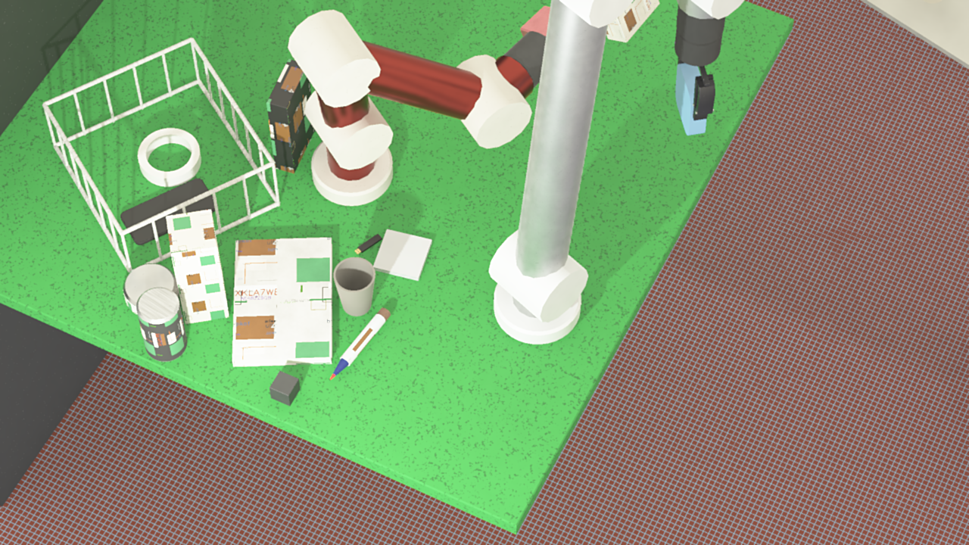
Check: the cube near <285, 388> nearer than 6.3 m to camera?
Yes
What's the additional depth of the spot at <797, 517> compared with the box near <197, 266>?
Approx. 0.92 m
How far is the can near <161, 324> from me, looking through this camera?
Approx. 3.51 m
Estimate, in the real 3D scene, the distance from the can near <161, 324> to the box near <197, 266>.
Approx. 0.10 m
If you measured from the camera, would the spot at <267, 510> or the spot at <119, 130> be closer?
The spot at <119, 130>
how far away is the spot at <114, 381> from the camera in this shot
Approx. 4.60 m
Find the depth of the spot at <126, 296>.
Approx. 3.64 m
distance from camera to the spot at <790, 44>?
Approx. 5.07 m
